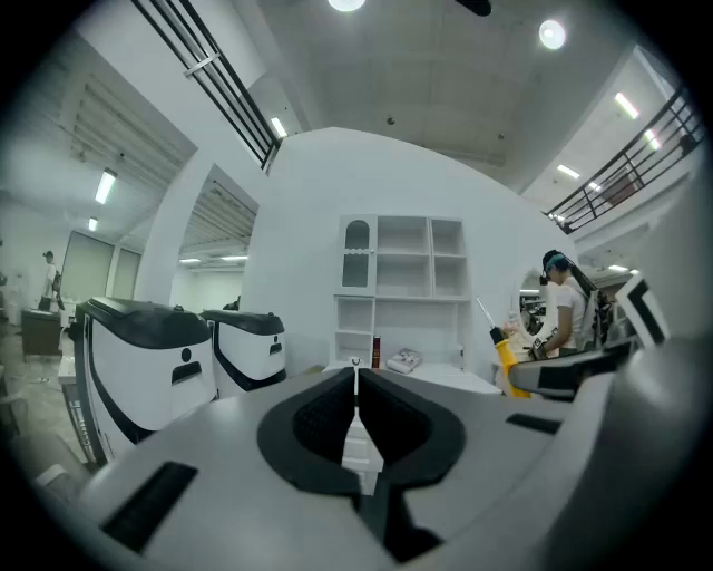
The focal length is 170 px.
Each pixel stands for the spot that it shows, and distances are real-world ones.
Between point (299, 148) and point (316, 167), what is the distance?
2.082 feet

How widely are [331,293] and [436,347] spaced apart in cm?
100.3

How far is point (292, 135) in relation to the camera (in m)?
2.087

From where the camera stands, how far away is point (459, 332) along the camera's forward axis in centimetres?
120.6

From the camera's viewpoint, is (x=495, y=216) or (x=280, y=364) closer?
(x=280, y=364)

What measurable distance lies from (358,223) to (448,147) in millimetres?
2451

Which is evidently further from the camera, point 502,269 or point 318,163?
point 318,163

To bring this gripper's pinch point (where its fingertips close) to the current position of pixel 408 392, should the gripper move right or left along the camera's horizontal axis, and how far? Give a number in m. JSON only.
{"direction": "right", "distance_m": 0.018}

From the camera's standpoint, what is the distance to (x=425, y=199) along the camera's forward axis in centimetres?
148.9

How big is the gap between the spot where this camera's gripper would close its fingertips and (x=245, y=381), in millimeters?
1115

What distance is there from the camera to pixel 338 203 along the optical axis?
1641mm

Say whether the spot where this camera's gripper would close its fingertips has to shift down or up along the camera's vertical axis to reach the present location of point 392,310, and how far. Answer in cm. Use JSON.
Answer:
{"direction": "down", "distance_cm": 16.2}

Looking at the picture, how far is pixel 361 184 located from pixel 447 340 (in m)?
1.726

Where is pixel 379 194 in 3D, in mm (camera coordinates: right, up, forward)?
(245, 916, 1578)

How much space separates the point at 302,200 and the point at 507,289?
2277 mm

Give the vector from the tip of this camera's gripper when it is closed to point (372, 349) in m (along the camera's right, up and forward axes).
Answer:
(0.112, -0.393, 0.997)

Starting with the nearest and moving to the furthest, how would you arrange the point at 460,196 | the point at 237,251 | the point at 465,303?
1. the point at 465,303
2. the point at 460,196
3. the point at 237,251

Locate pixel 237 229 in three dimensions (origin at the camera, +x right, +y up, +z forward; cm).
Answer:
(-238.8, 113.3, 293.2)

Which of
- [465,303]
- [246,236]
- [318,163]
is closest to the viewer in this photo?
[465,303]

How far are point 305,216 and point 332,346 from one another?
4.366ft

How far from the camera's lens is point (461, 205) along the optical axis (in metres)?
1.421

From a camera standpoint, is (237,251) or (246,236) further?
(237,251)

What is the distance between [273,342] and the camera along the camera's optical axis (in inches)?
42.51

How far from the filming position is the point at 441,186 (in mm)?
1487

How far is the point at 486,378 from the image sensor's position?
1.105 meters

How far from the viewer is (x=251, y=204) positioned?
5.977ft

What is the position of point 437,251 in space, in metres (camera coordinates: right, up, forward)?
(0.708, 0.287, 1.353)
